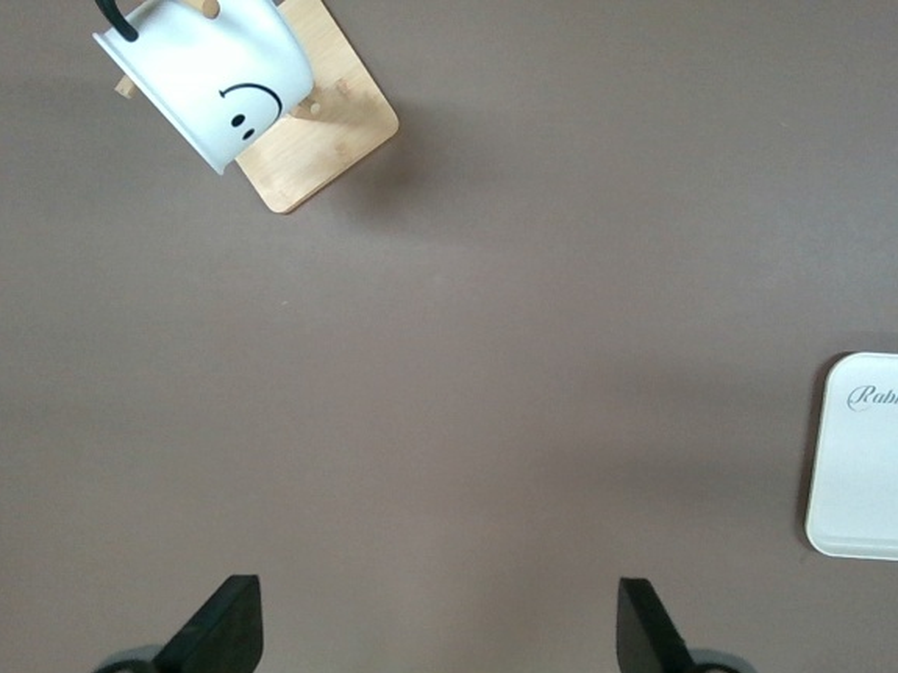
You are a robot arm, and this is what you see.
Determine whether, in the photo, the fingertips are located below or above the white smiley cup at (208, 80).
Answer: below
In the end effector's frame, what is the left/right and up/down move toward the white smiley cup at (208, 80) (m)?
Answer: 0.14 to the left / 0.21 up
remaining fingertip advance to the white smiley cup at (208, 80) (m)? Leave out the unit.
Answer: 0.19
